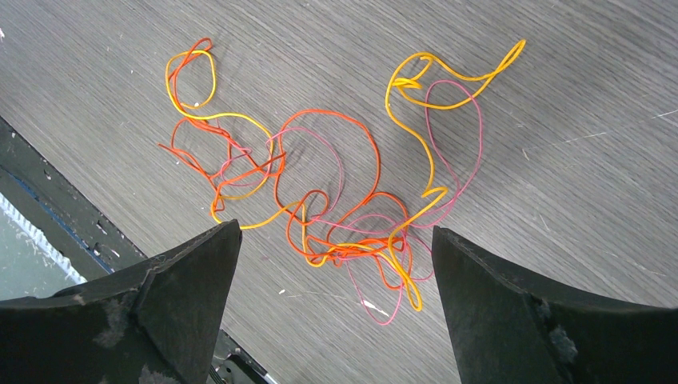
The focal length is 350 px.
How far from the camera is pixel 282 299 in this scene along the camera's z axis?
1.073ft

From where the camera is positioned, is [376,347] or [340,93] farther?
[376,347]

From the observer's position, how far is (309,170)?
0.281 metres

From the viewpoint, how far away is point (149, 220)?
1.209ft

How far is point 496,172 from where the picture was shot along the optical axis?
0.229 meters

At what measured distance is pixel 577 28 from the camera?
0.638ft

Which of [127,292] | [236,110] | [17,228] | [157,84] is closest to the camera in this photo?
[127,292]

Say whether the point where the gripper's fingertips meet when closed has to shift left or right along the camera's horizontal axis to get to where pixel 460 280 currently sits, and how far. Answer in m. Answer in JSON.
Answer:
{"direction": "right", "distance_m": 0.043}

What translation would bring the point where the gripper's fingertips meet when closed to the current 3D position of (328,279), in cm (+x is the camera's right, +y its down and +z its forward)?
(-0.8, 5.9, 15.3)

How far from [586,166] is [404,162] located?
0.112 metres

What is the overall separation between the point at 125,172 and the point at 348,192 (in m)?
0.251

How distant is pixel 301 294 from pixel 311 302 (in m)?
0.011

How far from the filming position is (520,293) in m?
0.078

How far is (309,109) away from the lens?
0.267 metres

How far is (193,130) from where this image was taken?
1.035 feet

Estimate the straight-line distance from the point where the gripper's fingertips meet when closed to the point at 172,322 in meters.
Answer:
0.073

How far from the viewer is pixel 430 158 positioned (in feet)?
0.748

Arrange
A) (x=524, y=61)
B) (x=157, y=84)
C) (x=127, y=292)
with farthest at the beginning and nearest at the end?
1. (x=157, y=84)
2. (x=524, y=61)
3. (x=127, y=292)

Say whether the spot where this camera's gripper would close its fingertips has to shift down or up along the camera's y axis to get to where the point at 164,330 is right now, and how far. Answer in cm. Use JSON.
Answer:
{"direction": "down", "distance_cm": 1.8}

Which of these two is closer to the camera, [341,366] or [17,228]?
[341,366]

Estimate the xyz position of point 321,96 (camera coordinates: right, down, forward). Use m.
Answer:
(-0.015, -0.073, 0.262)

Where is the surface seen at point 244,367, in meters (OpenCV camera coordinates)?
(-0.103, 0.186, 0.366)

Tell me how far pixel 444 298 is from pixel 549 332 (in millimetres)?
67

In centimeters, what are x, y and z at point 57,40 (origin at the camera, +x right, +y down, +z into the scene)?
(-29.2, -15.7, 35.2)

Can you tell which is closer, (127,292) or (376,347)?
(127,292)

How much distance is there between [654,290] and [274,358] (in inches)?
12.43

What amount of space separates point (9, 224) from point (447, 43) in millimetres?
596
